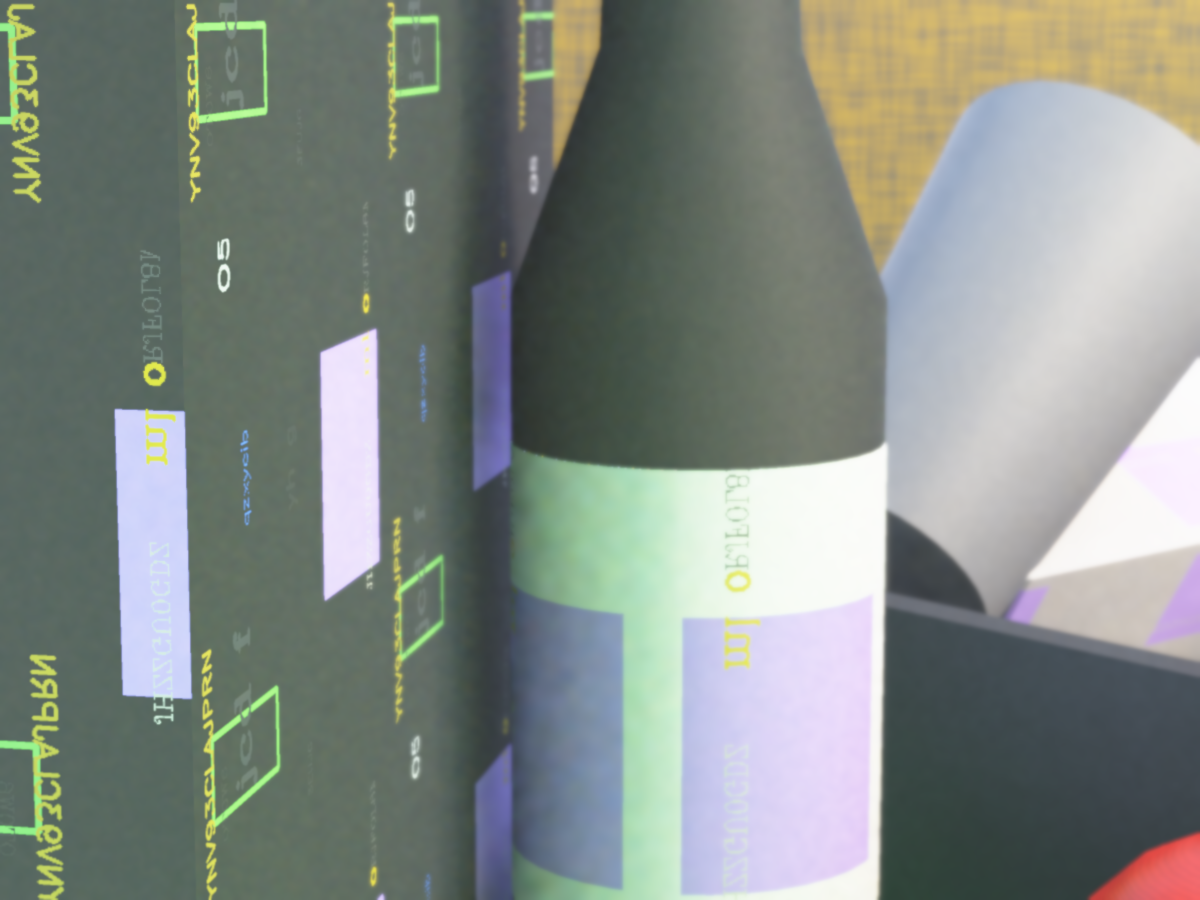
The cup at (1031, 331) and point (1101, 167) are 0.043 m apart.
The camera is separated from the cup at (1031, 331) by 0.568 m.
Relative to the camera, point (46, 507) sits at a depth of 0.307 m.
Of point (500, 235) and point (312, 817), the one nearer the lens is point (312, 817).
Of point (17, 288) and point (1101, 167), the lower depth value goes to point (17, 288).
